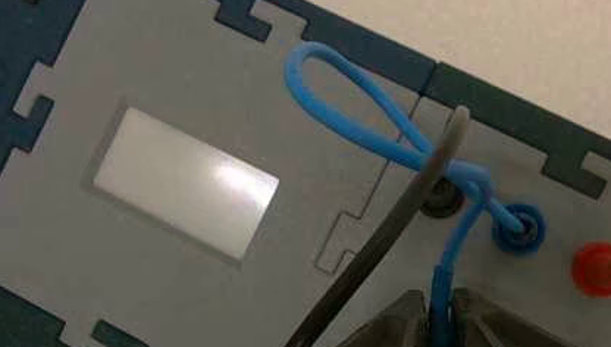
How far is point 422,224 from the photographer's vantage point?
6.52 inches

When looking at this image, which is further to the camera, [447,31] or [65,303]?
[447,31]

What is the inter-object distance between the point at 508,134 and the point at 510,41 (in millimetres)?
103

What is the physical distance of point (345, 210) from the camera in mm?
171

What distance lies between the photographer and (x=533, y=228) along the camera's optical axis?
0.156m

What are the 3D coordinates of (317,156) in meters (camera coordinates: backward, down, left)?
(-0.175, -0.005, -0.004)

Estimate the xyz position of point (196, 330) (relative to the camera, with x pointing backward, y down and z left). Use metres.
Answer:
(-0.179, 0.044, 0.029)

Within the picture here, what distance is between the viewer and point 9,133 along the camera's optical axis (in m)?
0.198

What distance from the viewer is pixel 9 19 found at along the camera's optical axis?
7.89 inches

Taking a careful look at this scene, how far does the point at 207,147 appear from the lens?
0.601 feet

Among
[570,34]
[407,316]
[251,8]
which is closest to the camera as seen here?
[407,316]

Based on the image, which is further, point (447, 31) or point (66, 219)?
point (447, 31)

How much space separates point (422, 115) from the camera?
0.168 metres

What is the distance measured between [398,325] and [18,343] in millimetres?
128

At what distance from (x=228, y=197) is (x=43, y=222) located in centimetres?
5.5

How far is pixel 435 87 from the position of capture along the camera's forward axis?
0.168m

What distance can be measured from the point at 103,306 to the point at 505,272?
0.371ft

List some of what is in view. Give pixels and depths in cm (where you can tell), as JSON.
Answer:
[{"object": "blue socket", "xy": [519, 228], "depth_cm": 15.6}, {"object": "blue wire", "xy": [344, 102]}]
